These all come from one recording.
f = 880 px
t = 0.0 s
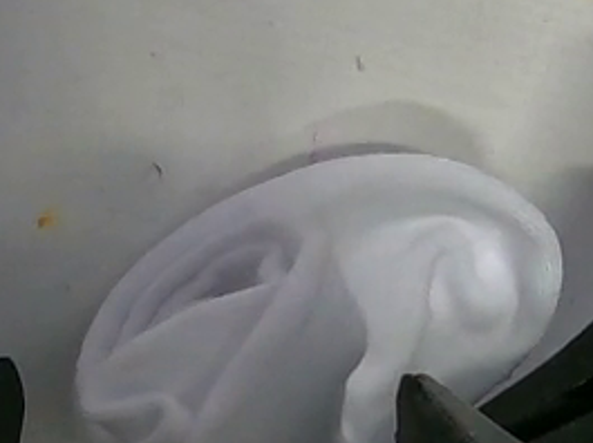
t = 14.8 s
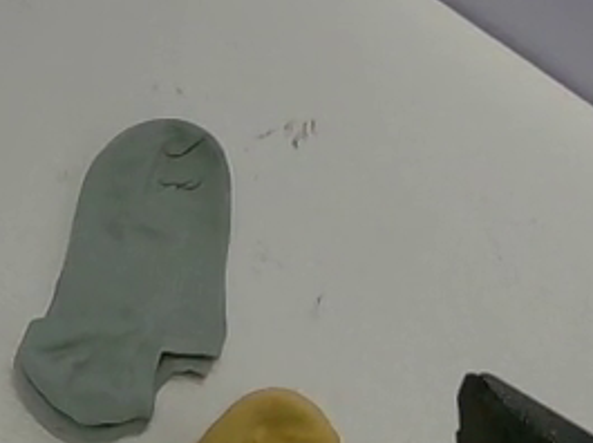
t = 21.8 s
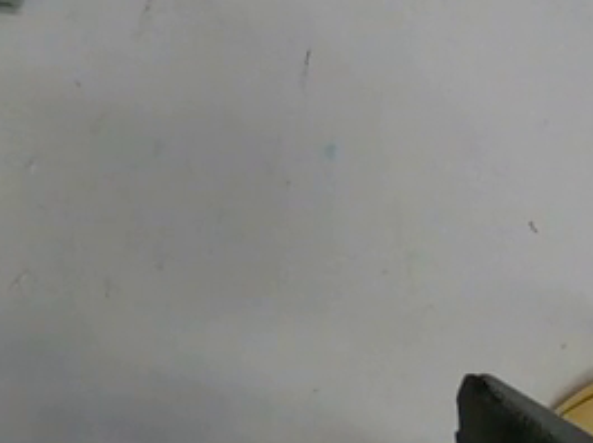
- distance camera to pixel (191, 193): 31.6 cm
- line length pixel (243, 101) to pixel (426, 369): 13.3 cm
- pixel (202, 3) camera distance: 31.9 cm
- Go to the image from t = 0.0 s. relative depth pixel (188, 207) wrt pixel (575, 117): -6.9 cm
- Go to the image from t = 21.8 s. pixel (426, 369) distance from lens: 36.2 cm
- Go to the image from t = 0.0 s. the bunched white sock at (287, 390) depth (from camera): 15.9 cm
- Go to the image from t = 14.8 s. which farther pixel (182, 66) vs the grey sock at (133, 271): Pixel (182, 66)
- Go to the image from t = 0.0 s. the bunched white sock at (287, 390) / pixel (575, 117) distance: 11.8 cm
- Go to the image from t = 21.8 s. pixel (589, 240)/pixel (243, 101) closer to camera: Pixel (243, 101)
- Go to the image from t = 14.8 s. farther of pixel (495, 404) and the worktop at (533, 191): The worktop at (533, 191)
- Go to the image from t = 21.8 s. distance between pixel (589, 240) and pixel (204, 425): 19.7 cm
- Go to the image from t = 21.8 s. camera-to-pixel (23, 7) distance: 29.0 cm
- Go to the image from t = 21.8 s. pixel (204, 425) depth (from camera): 31.8 cm
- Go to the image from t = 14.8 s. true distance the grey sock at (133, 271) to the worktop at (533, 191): 27.5 cm
